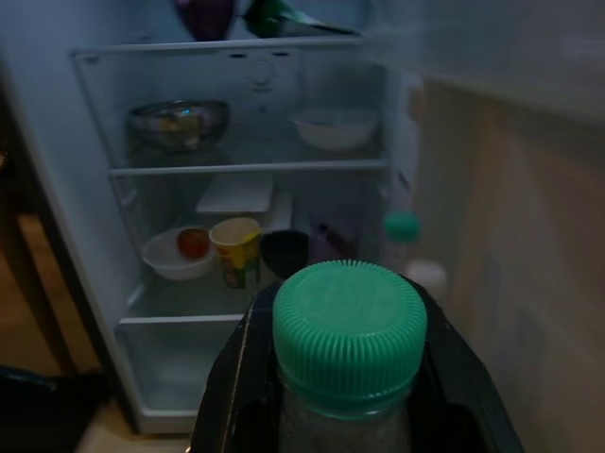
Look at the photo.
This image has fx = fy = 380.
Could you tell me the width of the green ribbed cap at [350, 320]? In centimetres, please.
Around 2.6 centimetres

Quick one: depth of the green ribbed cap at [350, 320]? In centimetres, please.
Around 6.5 centimetres

